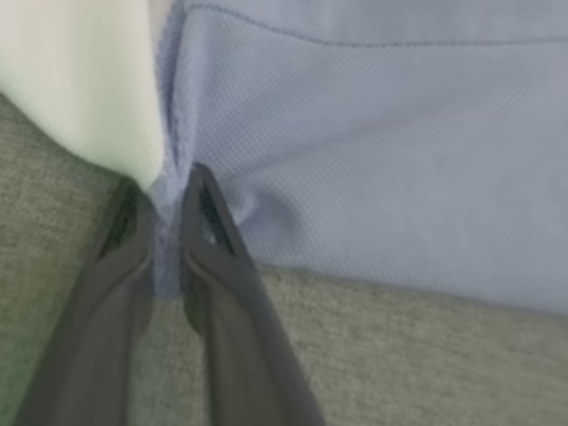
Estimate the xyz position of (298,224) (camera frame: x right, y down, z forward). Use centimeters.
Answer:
(0.2, 0.2, 10.3)

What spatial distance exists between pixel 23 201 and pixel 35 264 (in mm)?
11

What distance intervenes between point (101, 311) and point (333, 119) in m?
0.063

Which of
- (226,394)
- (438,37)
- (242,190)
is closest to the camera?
(226,394)

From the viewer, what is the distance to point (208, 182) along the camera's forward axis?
92 mm

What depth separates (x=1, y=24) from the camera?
0.080m

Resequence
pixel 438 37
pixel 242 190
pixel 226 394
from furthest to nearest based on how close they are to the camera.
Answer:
pixel 438 37
pixel 242 190
pixel 226 394

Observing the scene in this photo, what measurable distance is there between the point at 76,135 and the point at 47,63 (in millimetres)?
14

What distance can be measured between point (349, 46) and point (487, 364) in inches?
2.84

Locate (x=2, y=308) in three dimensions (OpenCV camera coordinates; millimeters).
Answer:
(-47, 17, 82)

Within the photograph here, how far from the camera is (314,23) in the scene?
10.7 cm

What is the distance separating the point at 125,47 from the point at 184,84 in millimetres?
13

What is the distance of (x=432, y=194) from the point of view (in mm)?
116

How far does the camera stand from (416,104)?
4.61 inches

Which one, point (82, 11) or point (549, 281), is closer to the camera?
point (82, 11)

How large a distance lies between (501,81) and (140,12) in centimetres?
8.3

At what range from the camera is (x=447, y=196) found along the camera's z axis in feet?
0.386

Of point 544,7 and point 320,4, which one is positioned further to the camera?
point 544,7

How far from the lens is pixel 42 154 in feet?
0.282

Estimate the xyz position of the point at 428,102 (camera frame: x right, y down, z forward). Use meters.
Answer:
(0.030, -0.024, 0.118)

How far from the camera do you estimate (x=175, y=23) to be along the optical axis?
0.094 metres

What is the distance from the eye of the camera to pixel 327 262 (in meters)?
0.107
